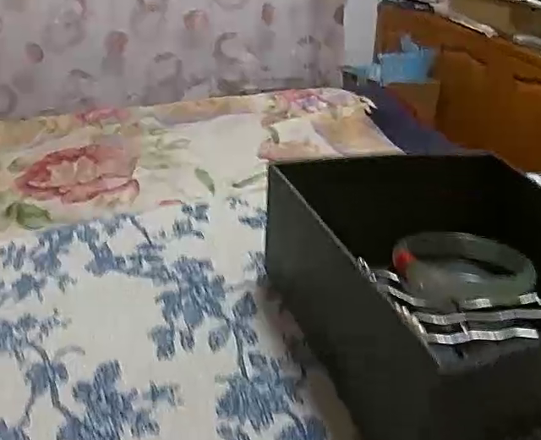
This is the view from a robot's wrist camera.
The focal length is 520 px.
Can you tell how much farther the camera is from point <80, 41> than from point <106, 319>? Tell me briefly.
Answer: Depth difference is 1.605 meters.
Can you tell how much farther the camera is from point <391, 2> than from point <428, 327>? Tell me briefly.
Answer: Depth difference is 1.947 meters.
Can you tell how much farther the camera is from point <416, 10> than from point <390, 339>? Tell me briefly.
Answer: Depth difference is 1.876 meters.
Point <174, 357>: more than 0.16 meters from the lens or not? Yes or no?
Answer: yes
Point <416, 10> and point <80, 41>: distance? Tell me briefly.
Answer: They're about 1.320 meters apart.
